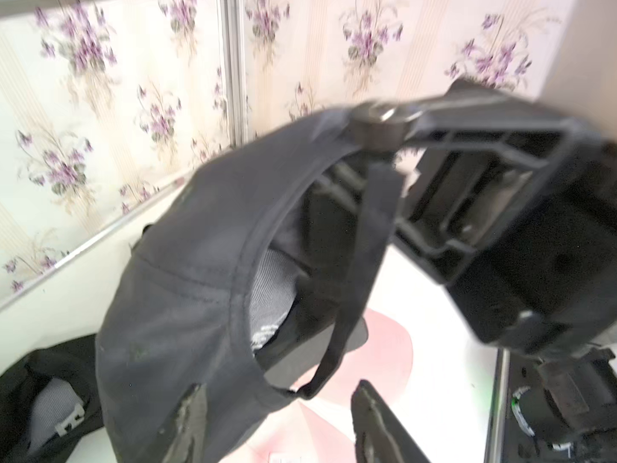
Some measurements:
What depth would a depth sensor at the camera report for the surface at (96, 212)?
562 millimetres
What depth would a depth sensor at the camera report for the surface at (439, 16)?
504 millimetres
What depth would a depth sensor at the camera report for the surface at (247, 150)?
101 millimetres
